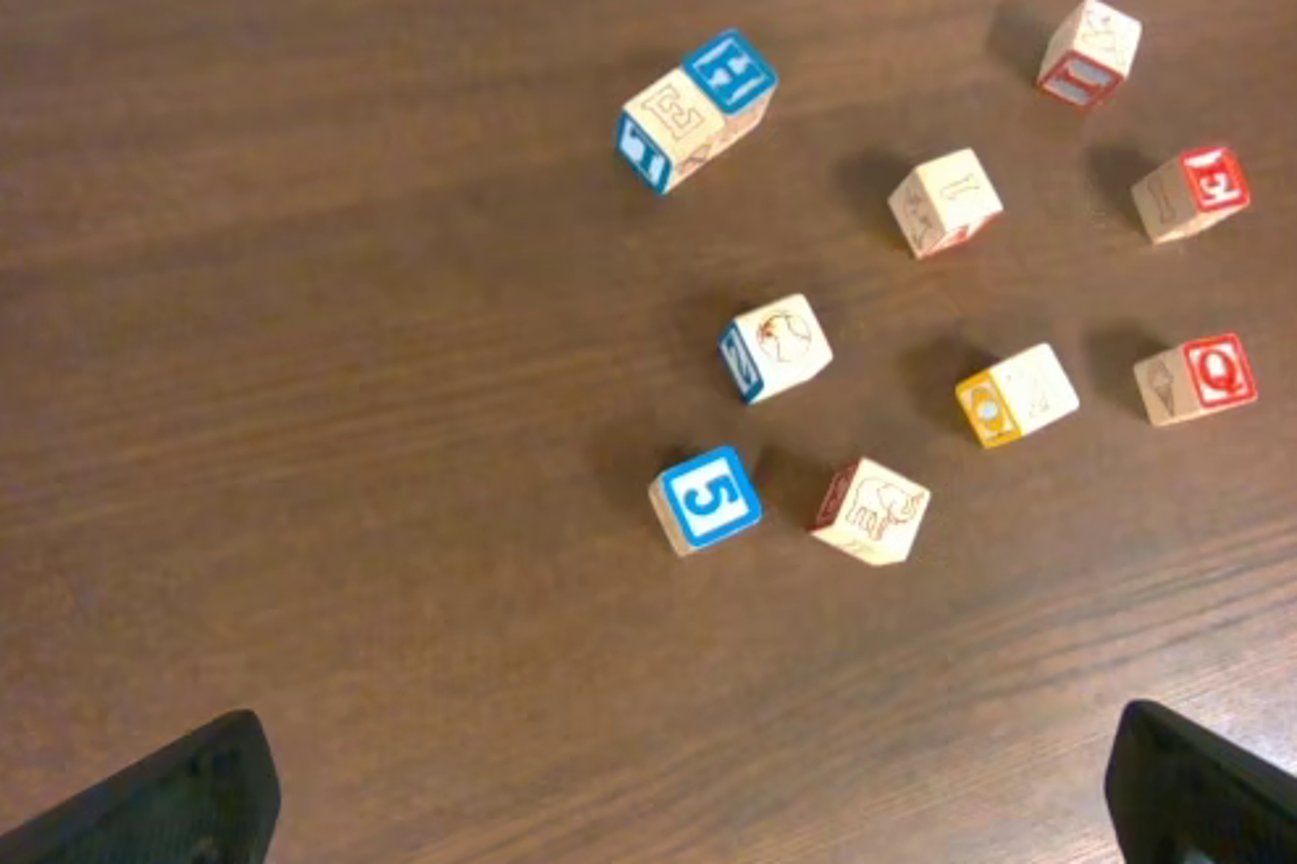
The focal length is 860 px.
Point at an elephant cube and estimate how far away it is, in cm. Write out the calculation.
Position in the image: (872, 505)
Edges: (851, 555), (892, 472)
Apparent size = √((892 - 851)² + (555 - 472)²) = 93 px
Actual size ≈ 3.5 cm
Distance from the camera = focal length × actual size / apparent size = 860 × 3.5 / 93 = 32.4 cm
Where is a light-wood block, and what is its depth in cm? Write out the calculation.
Position in the image: (943, 203)
Edges: (899, 225), (988, 180)
Apparent size = √((988 - 899)² + (225 - 180)²) = 100 px
Actual size ≈ 4.1 cm
Distance from the camera = focal length × actual size / apparent size = 860 × 4.1 / 100 = 35.3 cm
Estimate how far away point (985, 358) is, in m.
0.380
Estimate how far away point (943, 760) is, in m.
0.338
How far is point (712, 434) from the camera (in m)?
0.348
